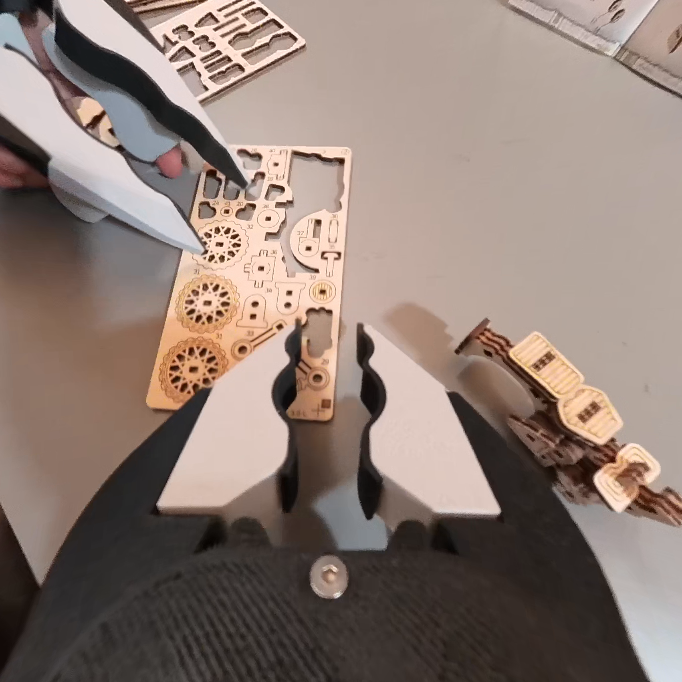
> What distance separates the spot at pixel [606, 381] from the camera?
The estimated depth of the spot at pixel [606, 381] from the camera is 16 cm.
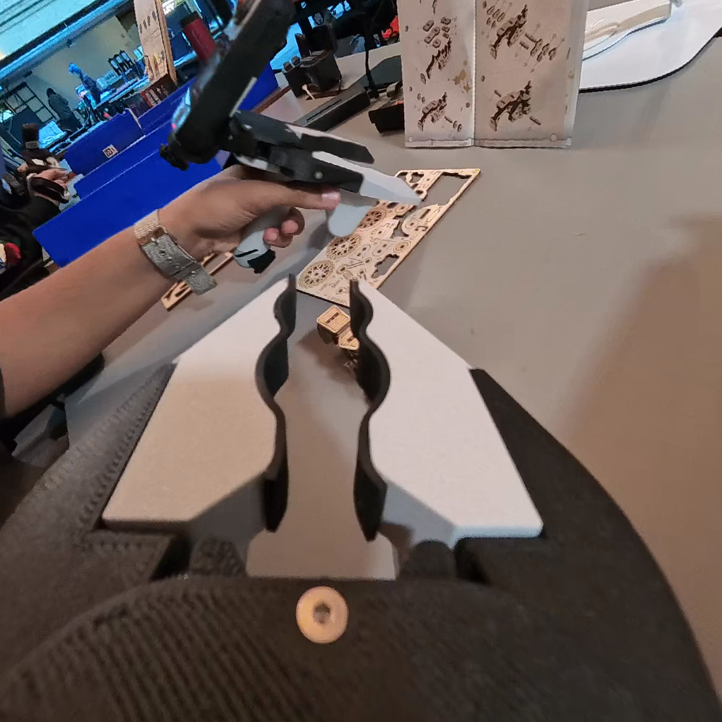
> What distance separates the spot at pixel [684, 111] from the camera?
The estimated depth of the spot at pixel [684, 111] from the camera is 29 cm.
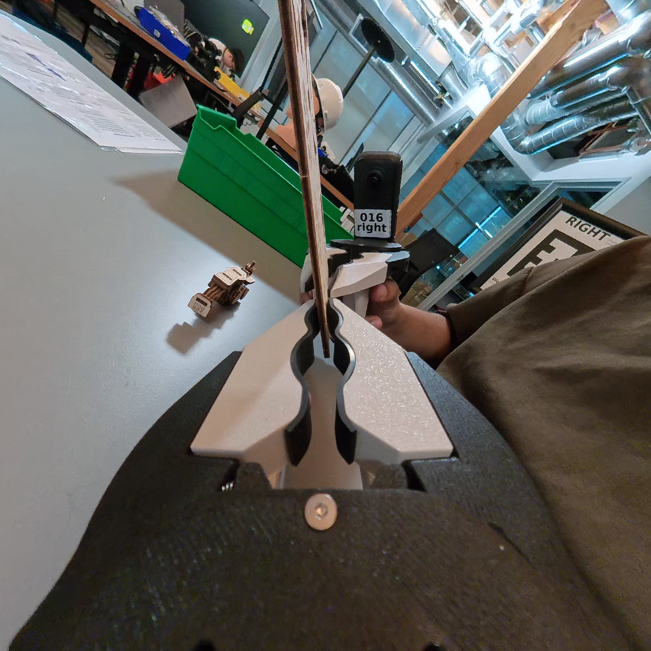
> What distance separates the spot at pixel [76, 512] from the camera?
The estimated depth of the spot at pixel [76, 512] from the camera is 11 cm.
